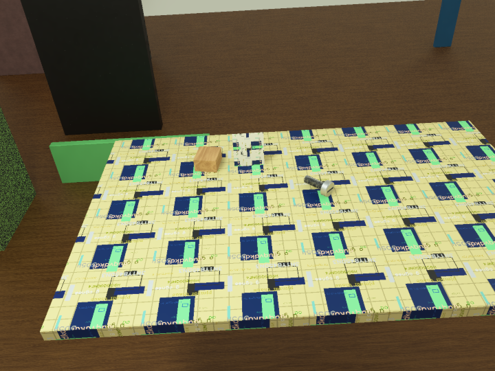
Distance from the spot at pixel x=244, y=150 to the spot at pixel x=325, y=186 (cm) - 24 centimeters
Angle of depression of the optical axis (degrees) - 36 deg
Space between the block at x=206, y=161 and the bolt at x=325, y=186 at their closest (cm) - 23 centimeters
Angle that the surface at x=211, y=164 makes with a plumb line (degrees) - 2 deg
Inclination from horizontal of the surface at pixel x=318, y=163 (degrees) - 0 deg
